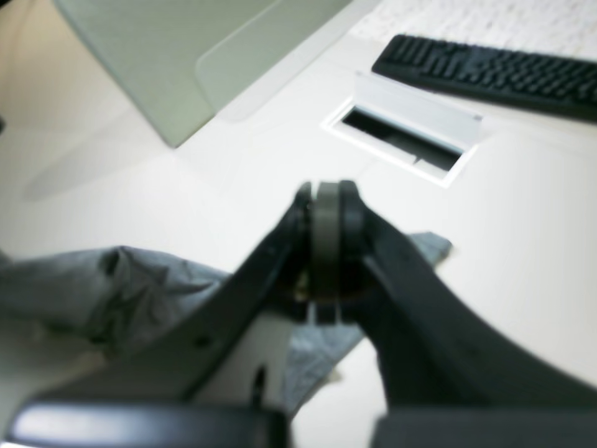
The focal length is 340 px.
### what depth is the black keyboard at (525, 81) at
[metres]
about 0.498 m

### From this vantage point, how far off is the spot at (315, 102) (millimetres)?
about 602 mm

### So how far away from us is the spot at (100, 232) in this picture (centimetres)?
about 54.7 cm

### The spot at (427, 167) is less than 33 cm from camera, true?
no

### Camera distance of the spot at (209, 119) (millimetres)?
about 633 mm

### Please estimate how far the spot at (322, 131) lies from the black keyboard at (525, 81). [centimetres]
about 32.9 cm

